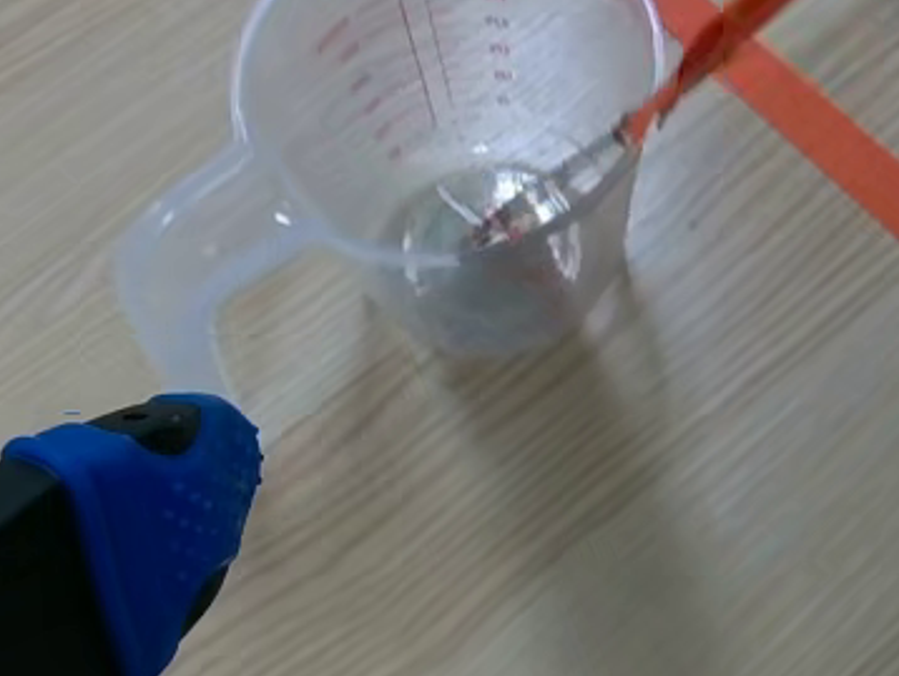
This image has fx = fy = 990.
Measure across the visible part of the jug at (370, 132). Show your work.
True span ≈ 11.0 cm
Edges: (235, 55), (616, 274)
Span in pixels = sqrt((616 - 235)^2 + (274 - 55)^2) = 439 px
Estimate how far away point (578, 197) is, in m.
0.204
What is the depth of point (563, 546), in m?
0.259
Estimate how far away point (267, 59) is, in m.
0.221
